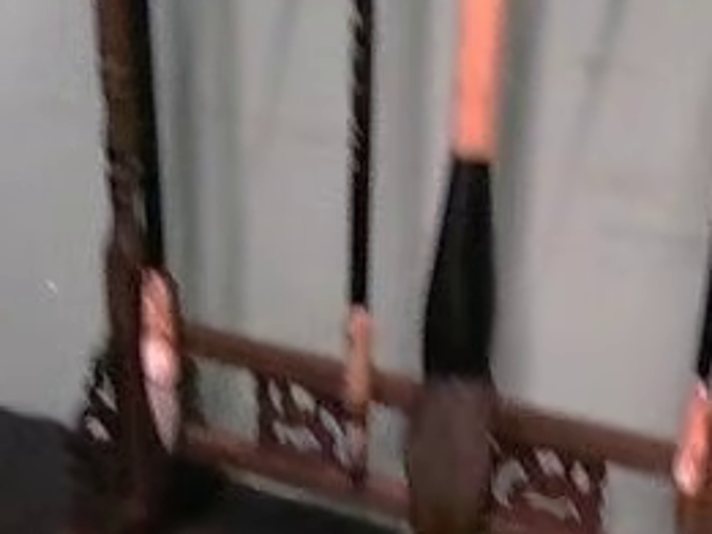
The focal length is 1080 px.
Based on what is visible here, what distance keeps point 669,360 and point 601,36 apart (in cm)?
12.3

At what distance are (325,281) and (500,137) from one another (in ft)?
0.362

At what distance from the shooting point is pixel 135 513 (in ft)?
1.515

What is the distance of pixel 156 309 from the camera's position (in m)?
0.416

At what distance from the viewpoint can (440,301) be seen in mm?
340

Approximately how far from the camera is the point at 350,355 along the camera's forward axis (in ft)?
1.244

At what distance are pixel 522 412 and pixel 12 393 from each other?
33.3 cm

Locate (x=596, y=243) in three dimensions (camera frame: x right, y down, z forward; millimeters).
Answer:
(90, -9, 396)

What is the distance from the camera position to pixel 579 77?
380mm

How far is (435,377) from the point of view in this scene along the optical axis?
34.9cm

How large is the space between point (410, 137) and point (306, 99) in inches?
1.93

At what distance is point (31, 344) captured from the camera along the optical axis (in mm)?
584

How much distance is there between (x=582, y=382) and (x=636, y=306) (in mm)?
41

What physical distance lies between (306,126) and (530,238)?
0.107 m

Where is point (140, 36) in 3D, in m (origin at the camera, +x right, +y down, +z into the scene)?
(-0.072, -0.079, 0.385)

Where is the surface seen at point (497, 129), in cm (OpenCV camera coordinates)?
(5.4, -5.2, 40.2)

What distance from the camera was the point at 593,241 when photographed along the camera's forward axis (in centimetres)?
39.6

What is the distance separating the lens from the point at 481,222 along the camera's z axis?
0.333 m
